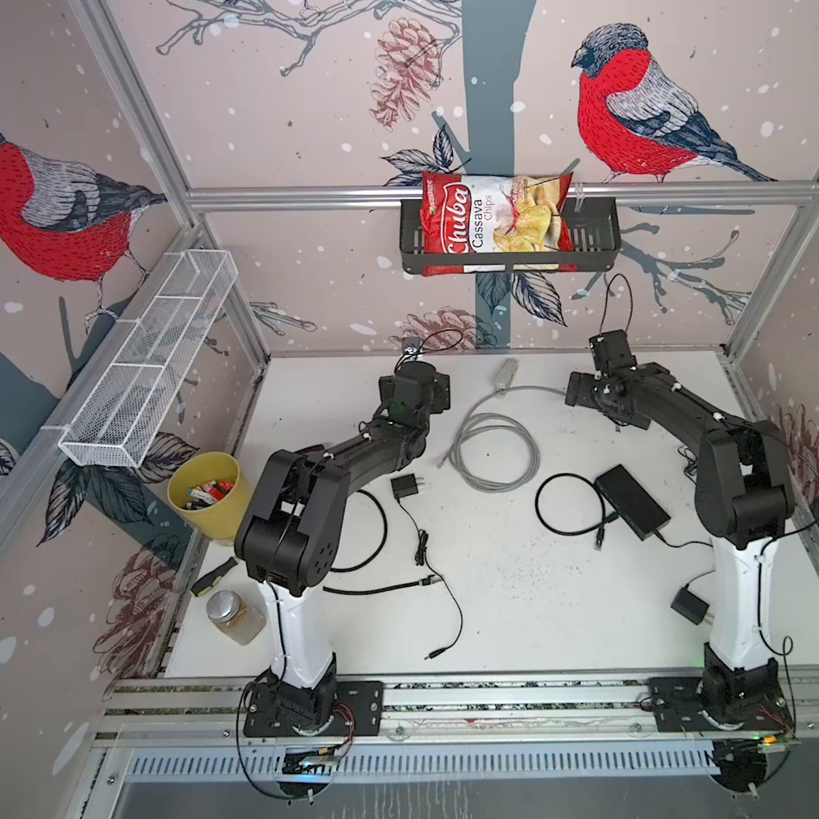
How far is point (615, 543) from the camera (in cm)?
92.0
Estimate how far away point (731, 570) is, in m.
0.609
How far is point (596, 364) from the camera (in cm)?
86.2
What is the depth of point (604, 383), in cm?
79.6
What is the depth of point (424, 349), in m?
1.269
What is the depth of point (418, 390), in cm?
76.3
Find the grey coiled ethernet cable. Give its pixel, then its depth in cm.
(468, 423), 108.3 cm
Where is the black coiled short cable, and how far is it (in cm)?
(599, 530), 93.0 cm
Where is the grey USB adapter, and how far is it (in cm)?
(506, 375), 114.9 cm
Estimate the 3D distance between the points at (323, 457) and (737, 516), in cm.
48.4
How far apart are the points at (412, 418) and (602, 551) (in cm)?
43.9
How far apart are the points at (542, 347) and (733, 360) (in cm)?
49.0
